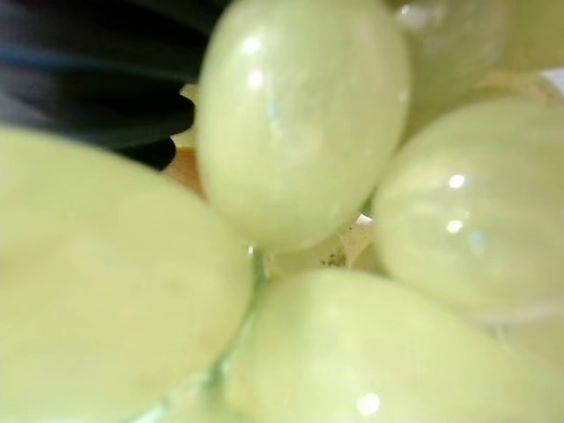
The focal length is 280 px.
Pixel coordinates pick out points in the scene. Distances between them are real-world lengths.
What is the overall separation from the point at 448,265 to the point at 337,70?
0.062m

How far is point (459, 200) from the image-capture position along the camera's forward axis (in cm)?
7.9

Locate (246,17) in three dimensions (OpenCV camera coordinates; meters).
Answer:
(-0.006, -0.048, 0.064)

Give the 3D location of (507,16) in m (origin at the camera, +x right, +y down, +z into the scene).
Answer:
(0.072, -0.064, 0.084)

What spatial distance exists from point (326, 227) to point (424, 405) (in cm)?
5.3

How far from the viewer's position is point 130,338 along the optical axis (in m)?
0.074

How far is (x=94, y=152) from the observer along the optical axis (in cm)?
6.5

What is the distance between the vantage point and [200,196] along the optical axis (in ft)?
0.278

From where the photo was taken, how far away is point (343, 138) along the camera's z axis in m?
0.075

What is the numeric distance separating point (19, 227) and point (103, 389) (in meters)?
0.045

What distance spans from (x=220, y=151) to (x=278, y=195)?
2.0 centimetres

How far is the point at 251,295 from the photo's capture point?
9.4cm

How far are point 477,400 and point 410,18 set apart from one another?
0.106 meters

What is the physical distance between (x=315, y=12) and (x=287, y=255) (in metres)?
0.065

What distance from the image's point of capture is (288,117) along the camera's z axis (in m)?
0.070

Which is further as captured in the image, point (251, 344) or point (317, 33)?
point (251, 344)

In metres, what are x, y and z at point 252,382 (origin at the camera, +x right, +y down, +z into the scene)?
(-0.006, 0.049, 0.088)

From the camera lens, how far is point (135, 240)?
70 mm

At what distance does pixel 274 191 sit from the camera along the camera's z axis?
8.0cm

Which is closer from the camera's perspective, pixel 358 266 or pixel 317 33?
pixel 317 33
